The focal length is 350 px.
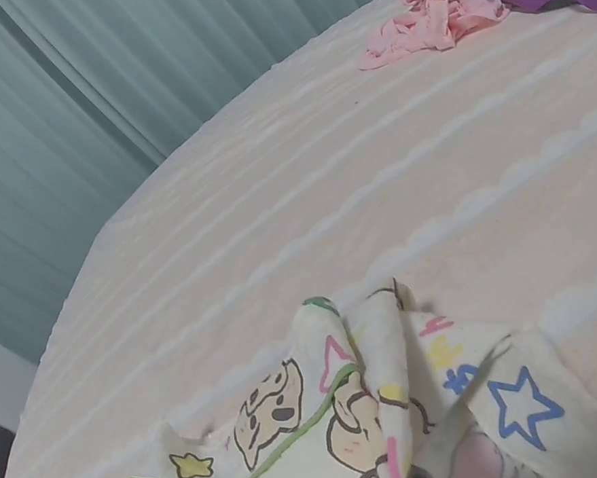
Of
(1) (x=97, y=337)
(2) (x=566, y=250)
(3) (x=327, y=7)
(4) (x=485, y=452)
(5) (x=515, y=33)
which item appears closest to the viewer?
(4) (x=485, y=452)

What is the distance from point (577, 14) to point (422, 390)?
1.166ft

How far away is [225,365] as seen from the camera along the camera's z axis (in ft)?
0.712

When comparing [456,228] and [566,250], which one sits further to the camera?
[456,228]

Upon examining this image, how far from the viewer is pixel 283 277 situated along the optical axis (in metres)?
0.236

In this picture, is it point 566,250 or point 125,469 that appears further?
point 125,469

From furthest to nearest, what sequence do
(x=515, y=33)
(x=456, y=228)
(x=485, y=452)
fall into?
(x=515, y=33)
(x=456, y=228)
(x=485, y=452)

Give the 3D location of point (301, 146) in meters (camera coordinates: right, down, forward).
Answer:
(0.002, -0.098, 0.380)

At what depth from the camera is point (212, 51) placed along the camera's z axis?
1358 millimetres

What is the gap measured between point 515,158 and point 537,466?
15.3cm

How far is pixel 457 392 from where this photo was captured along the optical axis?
0.089 metres

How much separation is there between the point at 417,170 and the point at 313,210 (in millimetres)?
85

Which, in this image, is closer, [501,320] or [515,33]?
[501,320]

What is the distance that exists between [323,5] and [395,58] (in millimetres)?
1167

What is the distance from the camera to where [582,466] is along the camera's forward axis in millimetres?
63

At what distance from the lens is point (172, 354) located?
275mm

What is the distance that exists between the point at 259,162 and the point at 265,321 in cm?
26.7

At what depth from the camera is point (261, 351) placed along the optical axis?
201mm

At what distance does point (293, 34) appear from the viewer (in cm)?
136.1

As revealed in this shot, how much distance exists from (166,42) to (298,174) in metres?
1.321

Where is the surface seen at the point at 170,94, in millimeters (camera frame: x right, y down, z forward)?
(-532, -585, 1415)

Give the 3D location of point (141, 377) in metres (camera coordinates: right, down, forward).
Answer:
(-0.142, 0.115, 0.291)

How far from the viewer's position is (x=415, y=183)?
207mm
